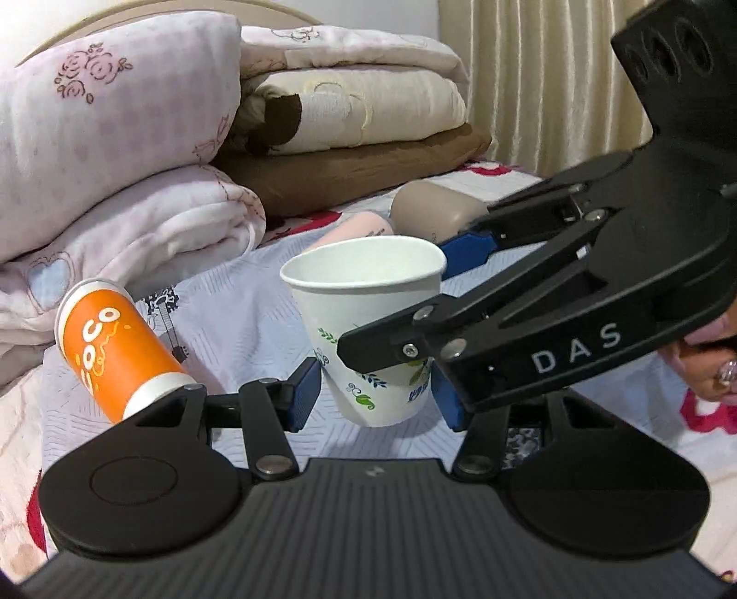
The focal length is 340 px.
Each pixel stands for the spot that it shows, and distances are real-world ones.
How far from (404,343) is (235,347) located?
0.196m

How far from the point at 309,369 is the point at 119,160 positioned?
30.9cm

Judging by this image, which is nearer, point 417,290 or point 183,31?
point 417,290

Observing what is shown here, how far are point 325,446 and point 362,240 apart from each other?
0.120 metres

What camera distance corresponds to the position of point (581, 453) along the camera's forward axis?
0.056m

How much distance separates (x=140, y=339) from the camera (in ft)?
0.589

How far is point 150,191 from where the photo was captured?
0.306 metres

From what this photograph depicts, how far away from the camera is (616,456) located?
52mm

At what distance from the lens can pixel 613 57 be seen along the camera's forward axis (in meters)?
0.622

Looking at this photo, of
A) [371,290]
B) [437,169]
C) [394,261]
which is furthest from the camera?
[437,169]

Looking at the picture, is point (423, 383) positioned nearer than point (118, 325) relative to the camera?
Yes

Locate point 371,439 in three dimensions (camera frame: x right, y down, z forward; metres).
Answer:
(0.000, 0.091, 0.190)

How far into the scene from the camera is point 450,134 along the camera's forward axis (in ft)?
2.398

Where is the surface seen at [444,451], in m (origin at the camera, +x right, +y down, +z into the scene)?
(0.042, 0.096, 0.180)

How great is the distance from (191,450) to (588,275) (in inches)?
3.68

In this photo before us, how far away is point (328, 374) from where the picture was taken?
0.143 meters

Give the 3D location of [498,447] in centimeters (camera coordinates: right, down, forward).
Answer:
(2.8, 3.5, 6.6)

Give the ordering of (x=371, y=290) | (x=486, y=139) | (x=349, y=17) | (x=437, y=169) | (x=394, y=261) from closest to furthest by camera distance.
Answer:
1. (x=371, y=290)
2. (x=394, y=261)
3. (x=437, y=169)
4. (x=486, y=139)
5. (x=349, y=17)

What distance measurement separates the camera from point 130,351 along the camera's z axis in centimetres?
16.6

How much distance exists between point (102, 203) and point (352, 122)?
1.350ft

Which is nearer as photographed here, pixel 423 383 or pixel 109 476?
pixel 109 476

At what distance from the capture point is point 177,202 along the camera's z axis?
1.038 ft

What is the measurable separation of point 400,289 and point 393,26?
1.325 meters
